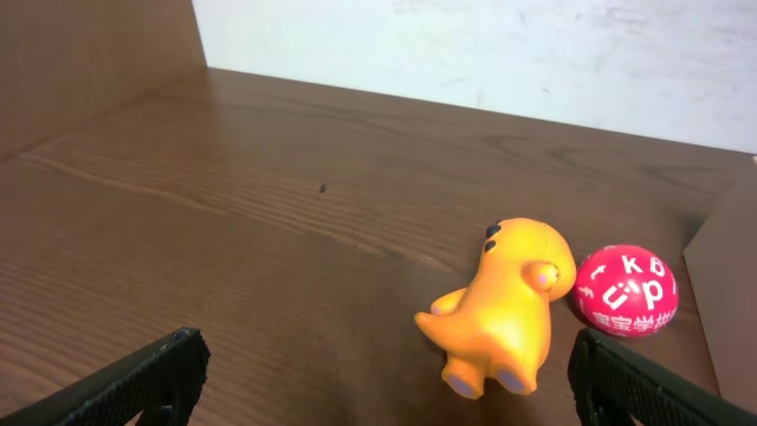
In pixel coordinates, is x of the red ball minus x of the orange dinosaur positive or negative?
positive
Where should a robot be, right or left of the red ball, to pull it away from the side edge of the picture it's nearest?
left
